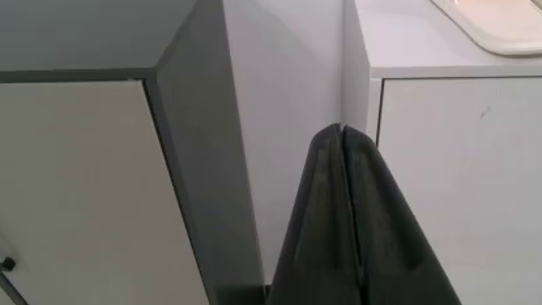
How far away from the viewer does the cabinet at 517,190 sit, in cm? 36.2 cm or so.
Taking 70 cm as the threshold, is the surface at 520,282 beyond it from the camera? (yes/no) no
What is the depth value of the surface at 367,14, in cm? About 36.2 cm from the camera.
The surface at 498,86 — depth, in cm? Close to 30.2 cm.
